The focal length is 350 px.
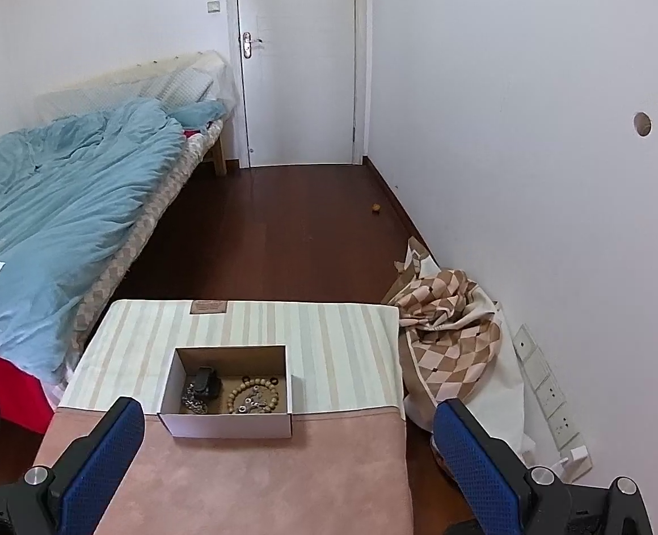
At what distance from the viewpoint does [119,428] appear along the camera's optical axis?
0.266 ft

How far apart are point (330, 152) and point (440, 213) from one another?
55.42 inches

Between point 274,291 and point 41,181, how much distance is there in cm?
114.5

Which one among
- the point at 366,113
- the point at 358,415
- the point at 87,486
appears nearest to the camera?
the point at 87,486

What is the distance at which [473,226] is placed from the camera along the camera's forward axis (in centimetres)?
114.7

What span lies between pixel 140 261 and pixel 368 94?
190.5 centimetres

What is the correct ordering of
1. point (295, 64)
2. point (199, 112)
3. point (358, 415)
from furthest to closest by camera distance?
point (295, 64) → point (199, 112) → point (358, 415)

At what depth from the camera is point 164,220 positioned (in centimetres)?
188.1

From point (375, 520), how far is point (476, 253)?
3.162 ft

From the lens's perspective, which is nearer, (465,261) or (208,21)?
(465,261)

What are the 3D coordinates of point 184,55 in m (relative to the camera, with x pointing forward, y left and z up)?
(1.905, 0.917, 1.465)

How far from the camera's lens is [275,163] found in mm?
2586

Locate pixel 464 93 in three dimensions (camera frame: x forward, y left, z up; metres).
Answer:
(1.065, -0.490, 0.617)

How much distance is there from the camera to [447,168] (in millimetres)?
1306

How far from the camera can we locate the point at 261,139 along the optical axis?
8.032 feet

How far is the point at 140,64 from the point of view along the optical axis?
1.871 meters

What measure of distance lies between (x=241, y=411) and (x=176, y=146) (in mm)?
1231

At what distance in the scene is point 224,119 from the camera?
209.0 centimetres

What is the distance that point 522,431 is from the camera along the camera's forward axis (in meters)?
0.696

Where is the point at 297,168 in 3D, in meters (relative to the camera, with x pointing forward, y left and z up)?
(2.571, 0.225, 0.753)

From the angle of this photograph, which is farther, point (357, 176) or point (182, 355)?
point (357, 176)

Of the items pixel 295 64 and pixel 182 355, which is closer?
pixel 182 355

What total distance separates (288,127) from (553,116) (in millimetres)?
2056
